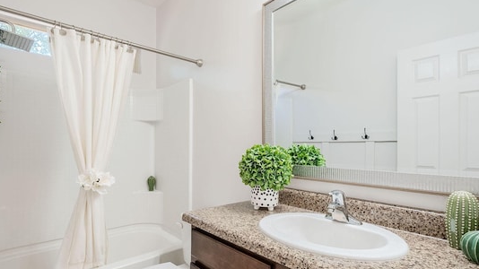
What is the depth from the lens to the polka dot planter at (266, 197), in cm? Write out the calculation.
Edges: (250, 199), (278, 199)
True size parallel to the image plane: about 13.9 cm
Size in pixels = 278 - 250 = 28 px
Focal length: about 250 px
Distance from the camera = focal length * true size / size in pixels = 250 * 13.9 / 28 = 124.1 cm
